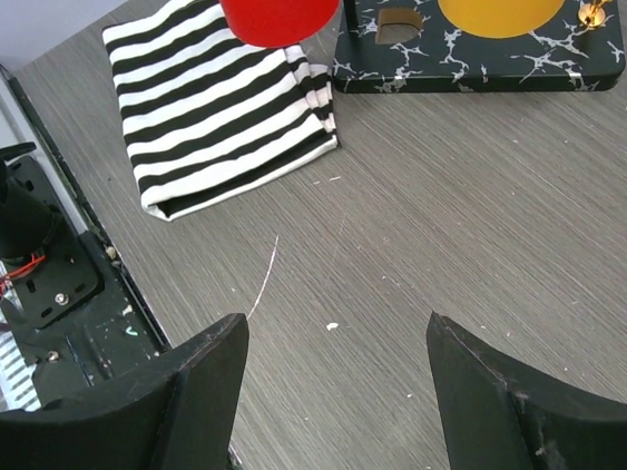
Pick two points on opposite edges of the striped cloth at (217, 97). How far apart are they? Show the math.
True size ~ 21.9 cm
Edge pixels: (121, 123), (327, 69)
Size in pixels = sqrt((327 - 121)**2 + (123 - 69)**2) = 213 px
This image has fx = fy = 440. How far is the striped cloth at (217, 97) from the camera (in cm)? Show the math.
Depth = focal length * true size / size in pixels = 440 * 21.9 / 213 = 45.2 cm
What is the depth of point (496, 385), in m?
0.09
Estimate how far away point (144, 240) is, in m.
0.41
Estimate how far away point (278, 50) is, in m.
0.45
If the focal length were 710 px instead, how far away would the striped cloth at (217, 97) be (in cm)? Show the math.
Depth = focal length * true size / size in pixels = 710 * 21.9 / 213 = 73.0 cm
